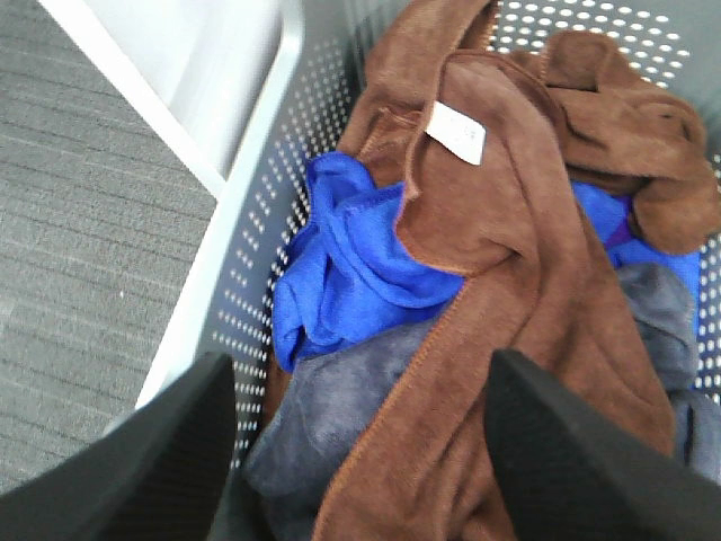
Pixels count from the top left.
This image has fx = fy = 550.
Question: Checking: how far is the grey basket at pixel x=287, y=169 from the grey towel at pixel x=328, y=423?
(A) 42.0cm
(B) 14.0cm
(C) 24.3cm
Answer: (B) 14.0cm

Question: Can you tell how far the brown towel at pixel x=507, y=249 is from the camera?
(A) 28.3cm
(B) 14.9cm
Answer: (A) 28.3cm

Question: How far from the camera would you say the grey towel at pixel x=328, y=423 is?
(A) 104.3cm
(B) 15.2cm
(C) 28.9cm
(D) 54.9cm
Answer: (C) 28.9cm

Question: Estimate the distance from the camera to the point at x=426, y=319.
(A) 31.8cm
(B) 54.9cm
Answer: (A) 31.8cm

Question: Seen from the camera, which is farther off, the point at x=28, y=423 or the point at x=391, y=70?
(A) the point at x=28, y=423
(B) the point at x=391, y=70
Answer: (A) the point at x=28, y=423

Question: Quick sanity check: the blue towel at pixel x=350, y=265 more than 80cm out from the camera?
(A) No
(B) Yes
Answer: (A) No

